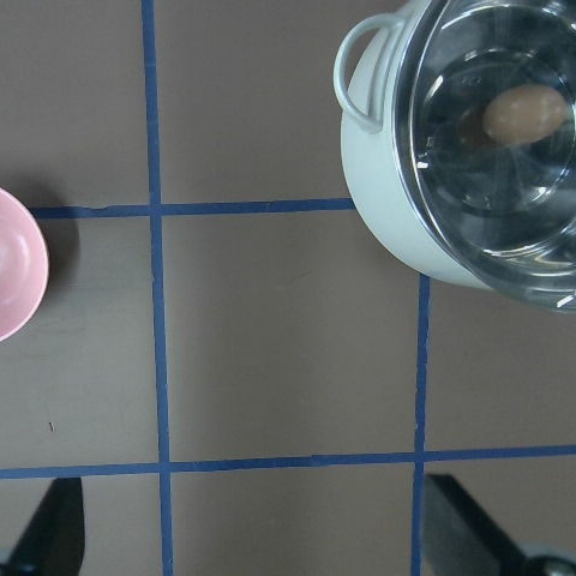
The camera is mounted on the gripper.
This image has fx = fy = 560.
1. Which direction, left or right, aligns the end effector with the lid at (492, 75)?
right
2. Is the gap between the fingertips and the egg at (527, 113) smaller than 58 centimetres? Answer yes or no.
yes
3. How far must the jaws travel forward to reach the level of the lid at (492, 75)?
Estimated 11.7 inches.
